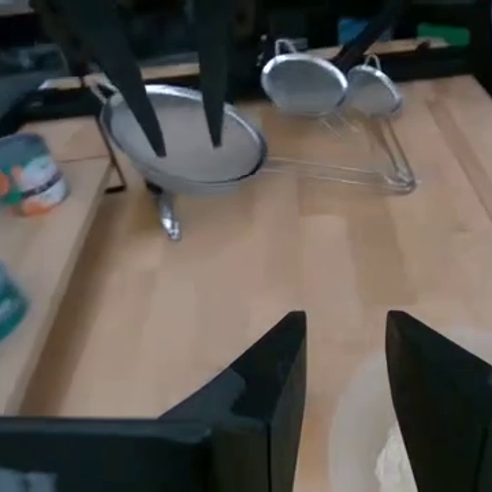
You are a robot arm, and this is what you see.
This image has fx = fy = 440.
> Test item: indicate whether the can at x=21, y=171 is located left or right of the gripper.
To line up with the can at x=21, y=171, the gripper must shift left.
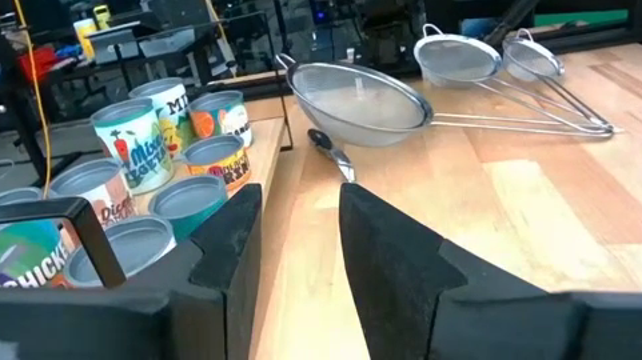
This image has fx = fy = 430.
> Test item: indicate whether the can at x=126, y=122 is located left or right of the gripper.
To line up with the can at x=126, y=122, the gripper must shift left.
